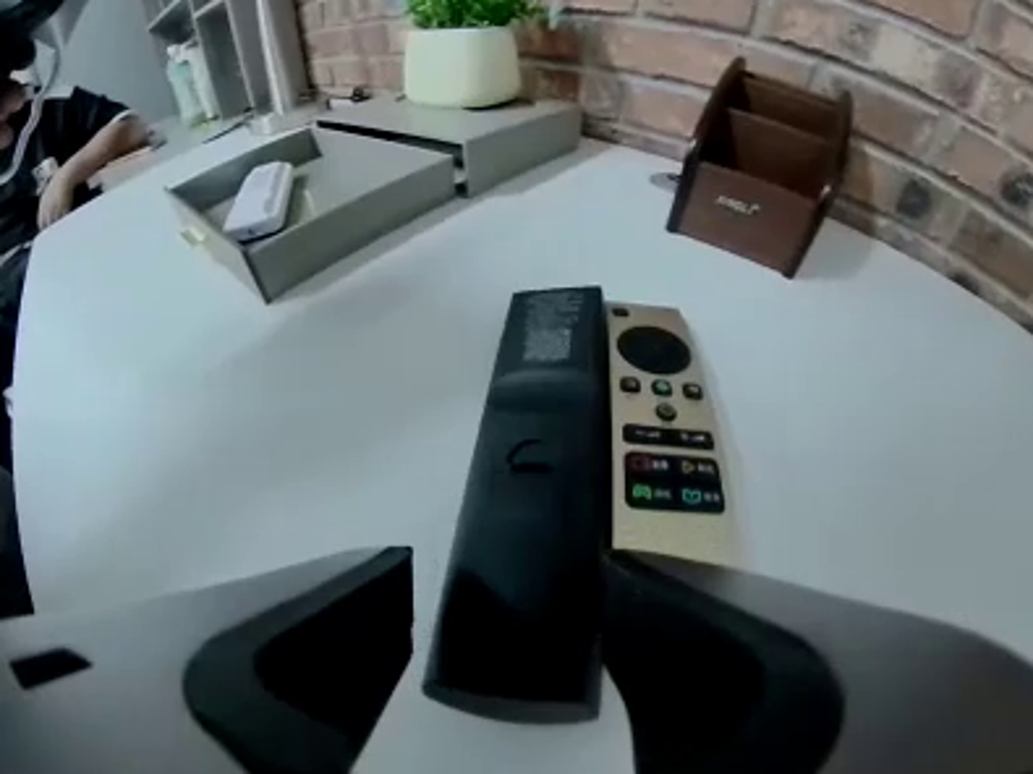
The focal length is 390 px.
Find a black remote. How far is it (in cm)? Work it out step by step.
Location: (526, 485)
Endpoints: (465, 497), (611, 509)
Span in pixels = sqrt((611 - 465)^2 + (509 - 497)^2) = 146 px
Real span: about 4.4 cm
Depth = focal length * real span / span in pixels = 390 * 4.4 / 146 = 11.8 cm
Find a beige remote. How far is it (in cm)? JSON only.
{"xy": [665, 437], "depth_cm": 14.0}
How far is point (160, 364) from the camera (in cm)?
19.8
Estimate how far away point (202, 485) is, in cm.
14.9
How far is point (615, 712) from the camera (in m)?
0.099
